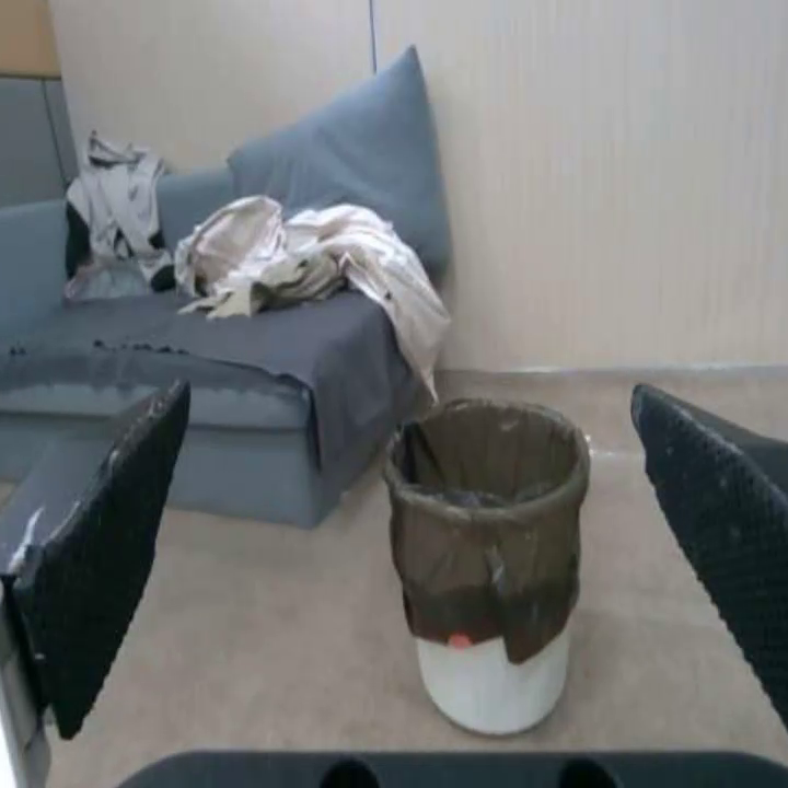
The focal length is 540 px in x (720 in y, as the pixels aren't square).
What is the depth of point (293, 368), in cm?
96.5
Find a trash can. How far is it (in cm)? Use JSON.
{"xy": [487, 477], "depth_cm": 76.3}
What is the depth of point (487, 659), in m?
0.588
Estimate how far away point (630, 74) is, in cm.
130.0
